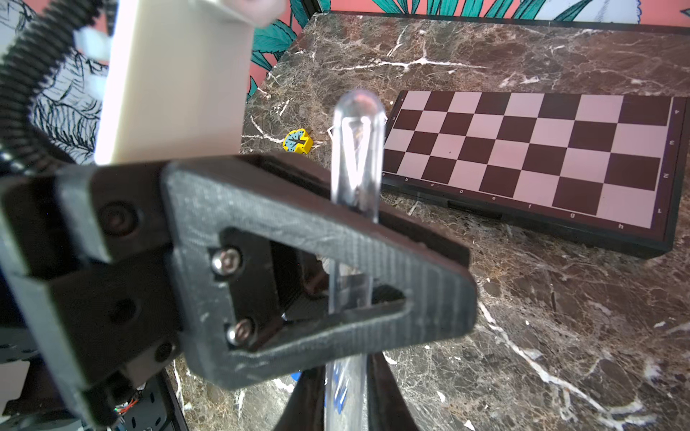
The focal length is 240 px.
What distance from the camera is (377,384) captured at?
0.07 metres

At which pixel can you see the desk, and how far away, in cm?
(523, 316), 23.2 cm

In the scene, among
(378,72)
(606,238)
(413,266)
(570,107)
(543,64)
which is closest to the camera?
(413,266)

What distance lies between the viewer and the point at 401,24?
1.493ft

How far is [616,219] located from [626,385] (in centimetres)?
12.5

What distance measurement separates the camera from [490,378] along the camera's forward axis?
0.23 metres

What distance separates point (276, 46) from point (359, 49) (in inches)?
10.13

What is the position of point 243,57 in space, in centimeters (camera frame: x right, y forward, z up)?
(-3.7, 9.1, 5.8)

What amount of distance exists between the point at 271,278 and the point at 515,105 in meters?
0.33

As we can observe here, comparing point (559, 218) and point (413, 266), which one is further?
point (559, 218)

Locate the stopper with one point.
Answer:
(337, 391)

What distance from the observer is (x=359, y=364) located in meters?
0.08

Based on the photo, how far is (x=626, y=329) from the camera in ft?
0.67

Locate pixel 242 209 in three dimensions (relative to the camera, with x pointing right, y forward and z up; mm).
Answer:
(-24, 60, 3)

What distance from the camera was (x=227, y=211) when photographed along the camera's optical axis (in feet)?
0.20

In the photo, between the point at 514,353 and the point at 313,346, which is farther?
the point at 514,353

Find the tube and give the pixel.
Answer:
[356, 149]

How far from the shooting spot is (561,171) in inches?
9.36

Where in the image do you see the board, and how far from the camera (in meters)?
(530, 156), 0.254 meters

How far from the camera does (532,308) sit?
232 mm

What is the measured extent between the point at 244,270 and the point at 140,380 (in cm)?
4.5
